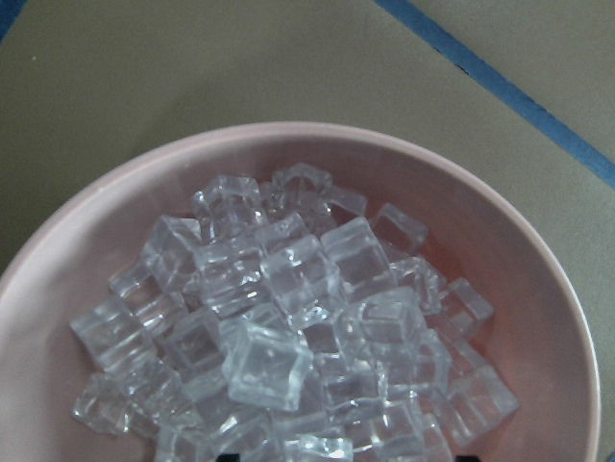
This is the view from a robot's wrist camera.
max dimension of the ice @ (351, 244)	28 mm.
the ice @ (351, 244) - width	18 mm.
